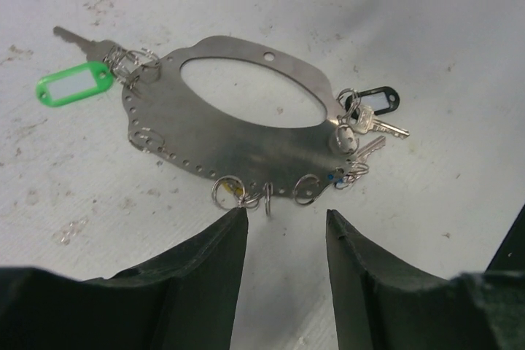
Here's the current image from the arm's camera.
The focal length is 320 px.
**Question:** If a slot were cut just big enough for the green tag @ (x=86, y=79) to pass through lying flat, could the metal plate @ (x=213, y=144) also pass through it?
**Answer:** no

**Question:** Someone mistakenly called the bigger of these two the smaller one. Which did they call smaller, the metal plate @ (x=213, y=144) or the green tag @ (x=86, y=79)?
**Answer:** the metal plate

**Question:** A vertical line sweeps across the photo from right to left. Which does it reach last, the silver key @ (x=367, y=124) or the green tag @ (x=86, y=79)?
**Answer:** the green tag

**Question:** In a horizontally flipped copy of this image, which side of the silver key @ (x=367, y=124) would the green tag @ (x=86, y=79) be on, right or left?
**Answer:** right

